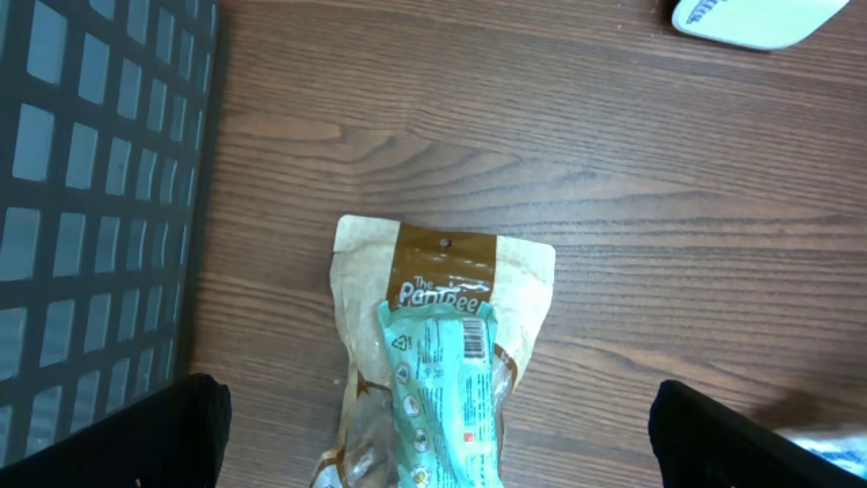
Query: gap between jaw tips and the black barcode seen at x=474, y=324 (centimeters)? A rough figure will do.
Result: Around 18 cm.
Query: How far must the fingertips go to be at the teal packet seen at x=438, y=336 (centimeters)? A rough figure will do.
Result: Around 17 cm.
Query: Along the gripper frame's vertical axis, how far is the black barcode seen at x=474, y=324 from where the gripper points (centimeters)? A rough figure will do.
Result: Down: 9 cm.
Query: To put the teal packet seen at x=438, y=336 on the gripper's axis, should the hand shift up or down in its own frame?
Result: Down.
